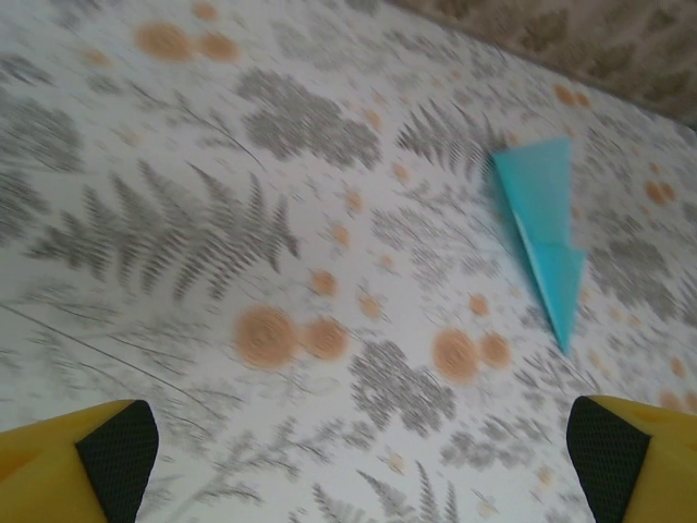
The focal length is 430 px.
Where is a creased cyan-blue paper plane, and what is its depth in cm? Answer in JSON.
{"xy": [534, 171], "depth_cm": 39.9}
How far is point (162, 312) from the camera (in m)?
0.248
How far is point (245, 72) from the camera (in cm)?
34.6
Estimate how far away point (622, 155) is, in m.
0.576
